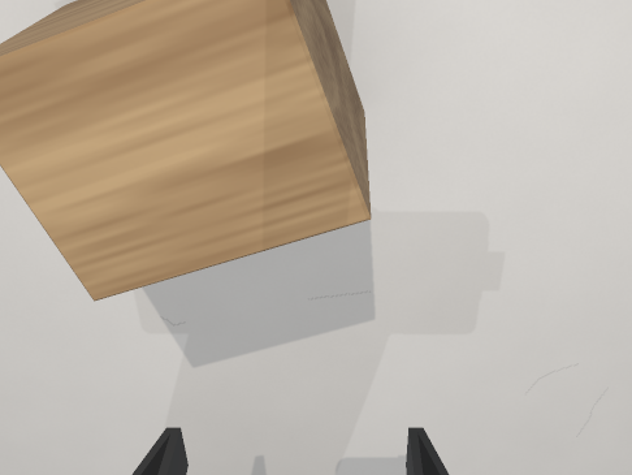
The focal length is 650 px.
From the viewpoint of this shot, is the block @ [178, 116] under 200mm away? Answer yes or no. Yes.
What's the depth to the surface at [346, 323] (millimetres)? 206mm.
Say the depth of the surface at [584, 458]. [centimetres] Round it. 23cm.
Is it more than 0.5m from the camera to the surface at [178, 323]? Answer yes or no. No.
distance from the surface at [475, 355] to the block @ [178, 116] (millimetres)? 139mm.
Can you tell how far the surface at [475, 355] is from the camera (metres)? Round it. 0.21m.
